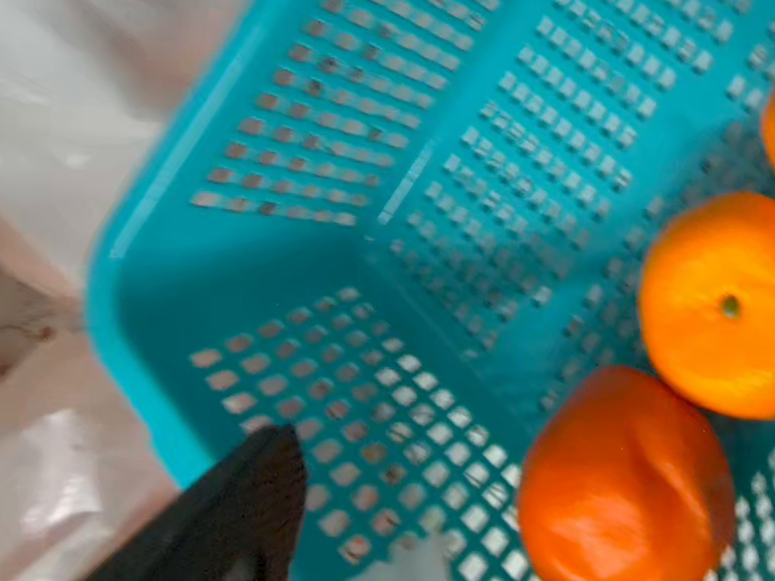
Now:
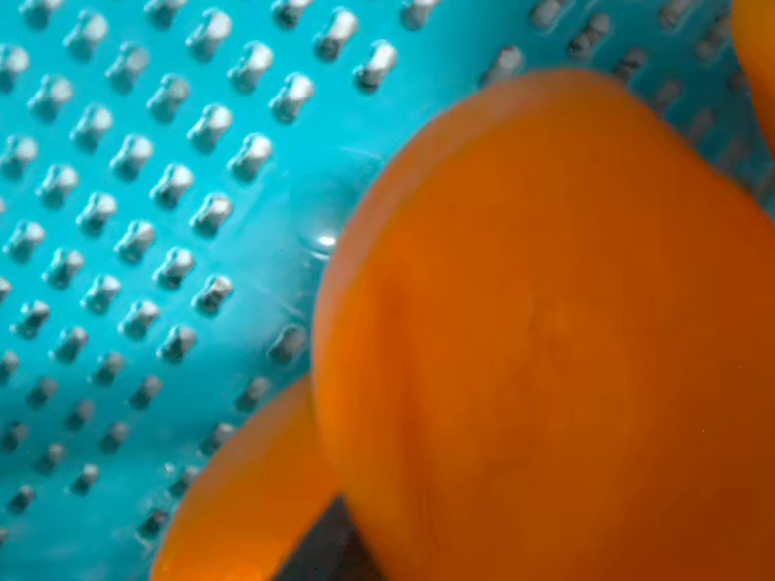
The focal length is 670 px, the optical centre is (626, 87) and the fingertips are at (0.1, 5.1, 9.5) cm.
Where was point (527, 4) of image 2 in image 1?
[769, 30]
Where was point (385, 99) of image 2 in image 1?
[703, 80]
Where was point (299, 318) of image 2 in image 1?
[660, 191]
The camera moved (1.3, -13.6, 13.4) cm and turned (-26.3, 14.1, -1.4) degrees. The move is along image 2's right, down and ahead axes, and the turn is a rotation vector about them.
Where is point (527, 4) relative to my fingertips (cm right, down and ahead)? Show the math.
Match in image 1: (769, 30)
Lens distortion: small
Corrected for the turn = (769, 30) rotated by (26.3, -14.1, 1.4) degrees = (614, -312)
Disparity in y = -312 - 4 = -316 px
Pixels from centre = -312 - 87 = -399 px
Depth = (focal length * move down - pixels from centre * move ahead) / disparity = (670 * (-13.6) - (-399) * 13.4) / (-316) = (-9112 - (-5346.6)) / (-316) = -3765.4 / (-316) = 11.9 cm
Right of the camera = (x - centre x) * depth / focal length = (527 - 626) * 11.9 / 670 = -1.8 cm
Down from the camera = (y - centre y) * depth / focal length = (4 - 87) * 11.9 / 670 = -1.5 cm
Offset = (right, down, depth) - fingertips = (-1.8, -1.5, 11.9) - (0.1, 5.1, 9.5) = (-1.9, -6.6, 2.4) cm
Is that point where the fingertips would close? no
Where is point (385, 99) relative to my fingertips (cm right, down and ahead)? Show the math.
Match in image 1: (703, 80)
Lens distortion: small
Corrected for the turn = (703, 80) rotated by (26.3, -14.1, 1.4) degrees = (538, -255)
Disparity in y = -255 - 99 = -354 px
Pixels from centre = -255 - 87 = -342 px
Depth = (focal length * move down - pixels from centre * move ahead) / disparity = (670 * (-13.6) - (-342) * 13.4) / (-354) = (-9112 - (-4582.8)) / (-354) = -4529.2 / (-354) = 12.8 cm
Right of the camera = (x - centre x) * depth / focal length = (385 - 626) * 12.8 / 670 = -4.6 cm
Down from the camera = (y - centre y) * depth / focal length = (99 - 87) * 12.8 / 670 = 0.2 cm
Offset = (right, down, depth) - fingertips = (-4.6, 0.2, 12.8) - (0.1, 5.1, 9.5) = (-4.7, -4.9, 3.3) cm
Is that point where the fingertips would close? no
